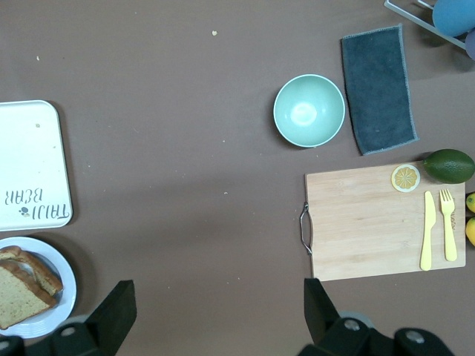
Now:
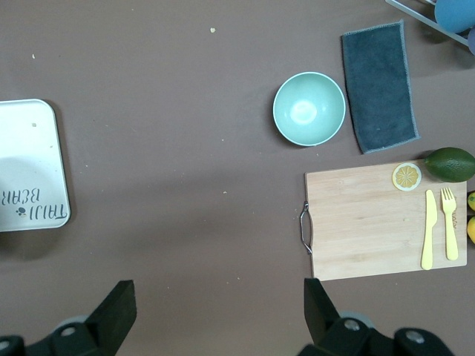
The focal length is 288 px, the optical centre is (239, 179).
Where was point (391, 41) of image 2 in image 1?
[390, 45]
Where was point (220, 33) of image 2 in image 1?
[221, 36]
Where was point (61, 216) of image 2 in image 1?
[64, 216]
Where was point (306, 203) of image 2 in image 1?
[306, 204]
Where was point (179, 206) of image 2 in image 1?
[180, 206]
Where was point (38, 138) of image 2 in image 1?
[42, 138]
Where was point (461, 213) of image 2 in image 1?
[459, 215]
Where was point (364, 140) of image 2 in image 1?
[364, 142]
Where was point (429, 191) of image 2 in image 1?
[428, 192]
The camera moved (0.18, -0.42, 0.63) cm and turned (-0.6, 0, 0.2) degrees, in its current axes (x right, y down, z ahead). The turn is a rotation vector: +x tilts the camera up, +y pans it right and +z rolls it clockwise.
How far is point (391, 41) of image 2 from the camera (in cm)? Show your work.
In image 1: (390, 45)
Lens distortion: small
Corrected for the turn = (390, 45) rotated by (0.6, 0, -0.2) degrees = (390, 41)
Parallax in x = 390 - 391 = -1 px, too small to triangulate
Depth by eye: about 55.4 cm
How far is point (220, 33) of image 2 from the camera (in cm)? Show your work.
In image 1: (221, 36)
Lens distortion: small
Corrected for the turn = (221, 36) rotated by (0.6, 0, -0.2) degrees = (220, 32)
Parallax in y = 32 - 33 = -1 px, too small to triangulate
Depth by eye: about 55.4 cm
